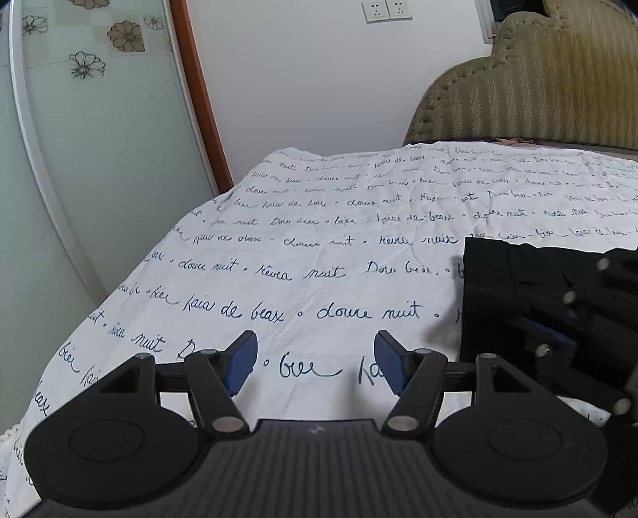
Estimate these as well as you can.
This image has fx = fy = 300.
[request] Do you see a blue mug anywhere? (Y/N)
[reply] N
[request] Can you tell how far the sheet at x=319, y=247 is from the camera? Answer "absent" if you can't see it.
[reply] approximately 384 millimetres
